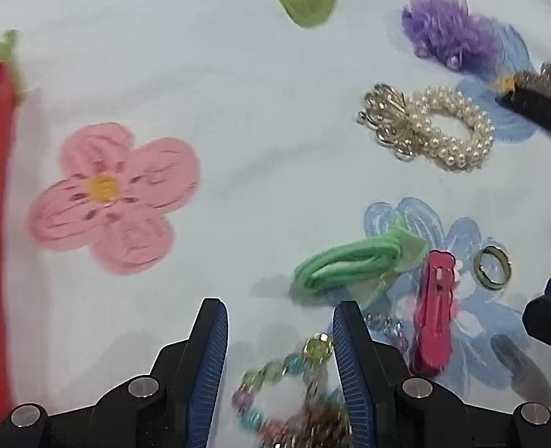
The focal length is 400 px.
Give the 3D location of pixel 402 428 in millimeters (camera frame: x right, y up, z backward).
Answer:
(24, -40, -68)

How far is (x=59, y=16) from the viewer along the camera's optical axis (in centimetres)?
21.1

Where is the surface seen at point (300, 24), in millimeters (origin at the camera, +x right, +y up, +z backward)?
(17, 132, -243)

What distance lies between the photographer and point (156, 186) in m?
0.179

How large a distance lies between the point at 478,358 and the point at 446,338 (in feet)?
0.089

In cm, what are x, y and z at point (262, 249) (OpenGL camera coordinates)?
(-0.6, -1.1, -17.4)

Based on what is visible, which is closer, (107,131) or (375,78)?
(107,131)

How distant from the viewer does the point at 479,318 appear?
0.176m

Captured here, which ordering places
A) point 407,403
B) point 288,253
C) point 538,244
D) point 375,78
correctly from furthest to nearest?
point 375,78, point 538,244, point 288,253, point 407,403

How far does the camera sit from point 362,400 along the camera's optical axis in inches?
3.06

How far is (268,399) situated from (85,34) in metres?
0.226

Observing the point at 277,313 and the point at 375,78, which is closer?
the point at 277,313

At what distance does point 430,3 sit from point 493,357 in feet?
0.812

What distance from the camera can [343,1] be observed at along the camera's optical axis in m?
0.266

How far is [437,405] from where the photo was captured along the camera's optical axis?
0.070m

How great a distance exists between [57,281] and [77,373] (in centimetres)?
4.0

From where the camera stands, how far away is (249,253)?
173 mm

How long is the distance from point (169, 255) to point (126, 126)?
0.074 m

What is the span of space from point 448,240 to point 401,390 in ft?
0.440

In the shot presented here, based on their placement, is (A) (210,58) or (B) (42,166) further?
(A) (210,58)

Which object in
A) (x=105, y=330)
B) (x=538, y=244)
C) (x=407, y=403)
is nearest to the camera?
(x=407, y=403)

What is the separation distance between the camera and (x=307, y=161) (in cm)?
19.7

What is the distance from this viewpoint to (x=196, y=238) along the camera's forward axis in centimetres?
17.2
